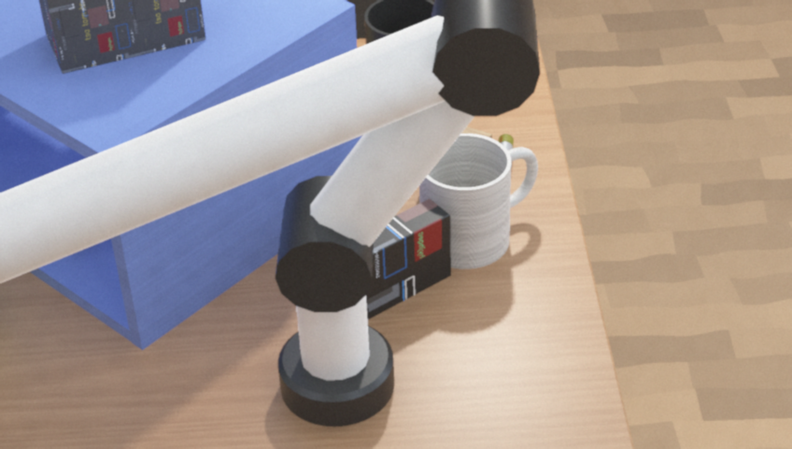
### What's the camera depth reading for the box seen at column 409, row 256?
About 1.24 m from the camera.

### Where along the depth axis is the mug seen at column 478, row 205, counting from the camera?
I'd estimate 1.26 m.

### Which one is closer up, the spot at column 111, row 447 or the spot at column 721, row 425?
The spot at column 111, row 447, I think.

### How far would I have to move to get from the mug seen at column 478, row 205 to the box seen at column 409, row 256 in a straight line?
~0.07 m

### Say the depth of the spot at column 359, row 31.
1.96 m from the camera.

### what is distance of the spot at column 497, row 134 to the camera
Somewhere near 1.44 m.

### depth from camera for the spot at column 522, row 373
Close to 1.20 m.

### how far away is the spot at column 359, row 31 from the spot at column 111, row 447
Around 0.92 m, point to point.

